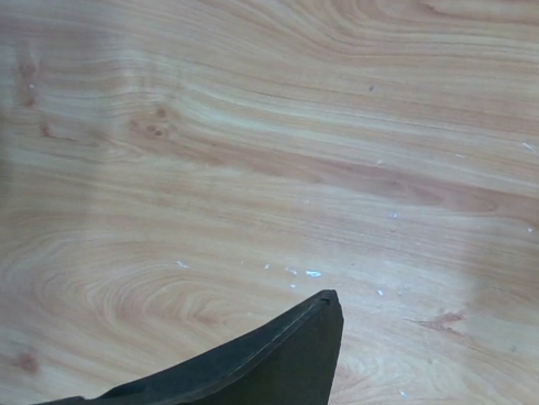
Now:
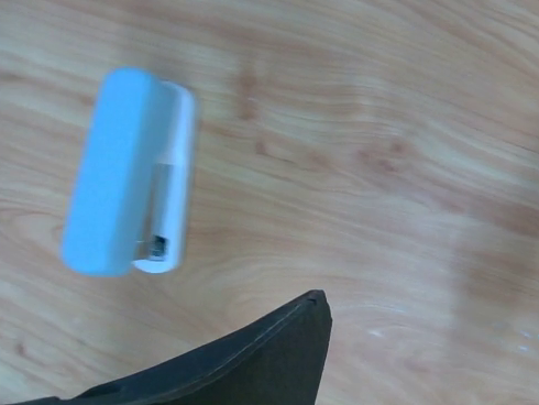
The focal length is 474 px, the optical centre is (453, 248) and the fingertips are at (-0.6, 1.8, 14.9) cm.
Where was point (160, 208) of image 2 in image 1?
out of view
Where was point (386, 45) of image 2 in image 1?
[138, 18]
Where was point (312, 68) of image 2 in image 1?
[79, 49]
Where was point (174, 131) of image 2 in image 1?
out of view
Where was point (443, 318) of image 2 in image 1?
[222, 267]
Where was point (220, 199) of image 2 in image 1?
[15, 185]
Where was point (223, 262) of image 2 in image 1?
[26, 244]
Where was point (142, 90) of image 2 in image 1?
out of view
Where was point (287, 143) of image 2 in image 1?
[67, 123]
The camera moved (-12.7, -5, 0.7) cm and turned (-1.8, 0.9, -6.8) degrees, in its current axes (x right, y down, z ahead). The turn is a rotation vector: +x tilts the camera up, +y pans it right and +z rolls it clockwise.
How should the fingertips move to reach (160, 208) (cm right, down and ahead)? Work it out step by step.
In image 1: out of view, so can't triangulate
Depth ≈ 25.6 cm
Right of the camera ≈ -16.0 cm
Down from the camera ≈ -2.2 cm
From the fingertips = (right, down, depth) − fingertips = (-16.0, -2.2, 25.6) − (-0.6, 1.8, 14.9) = (-15.4, -4.0, 10.7) cm
Would closing now pinch that exact spot? no
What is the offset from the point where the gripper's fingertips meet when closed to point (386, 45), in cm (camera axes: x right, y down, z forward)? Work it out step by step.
In image 1: (138, 18)
Lens distortion: small
Corrected for the turn = (138, 18) rotated by (1.8, -0.9, 6.8) degrees = (153, -41)
Parallax in x = 153 − 386 = -233 px
Pixels from centre = 153 − 453 = -300 px
Depth = (focal length × move right − pixels from centre × move ahead) / parallax = (474 × (-12.7) − (-300) × 0.7) / (-233) = (-6019.8 − (-210)) / (-233) = -5809.8 / (-233) = 24.9 cm
Right of the camera = (x − centre x) × depth / focal length = (386 − 453) × 24.9 / 474 = -3.5 cm
Down from the camera = (y − centre y) × depth / focal length = (45 − 248) × 24.9 / 474 = -10.7 cm
From the fingertips = (right, down, depth) − fingertips = (-3.5, -10.7, 24.9) − (-0.6, 1.8, 14.9) = (-2.9, -12.5, 10.0) cm
Would closing now pinch that exact spot? no
